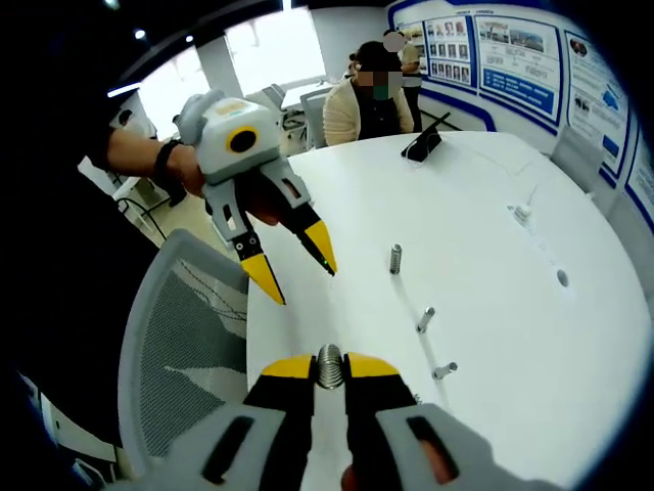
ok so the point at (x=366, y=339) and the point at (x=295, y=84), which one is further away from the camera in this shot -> the point at (x=295, y=84)
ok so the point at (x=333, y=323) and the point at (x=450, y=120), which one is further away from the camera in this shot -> the point at (x=450, y=120)
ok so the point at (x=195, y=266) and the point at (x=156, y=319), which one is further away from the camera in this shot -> the point at (x=195, y=266)
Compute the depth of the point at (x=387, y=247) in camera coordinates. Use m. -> 0.365 metres
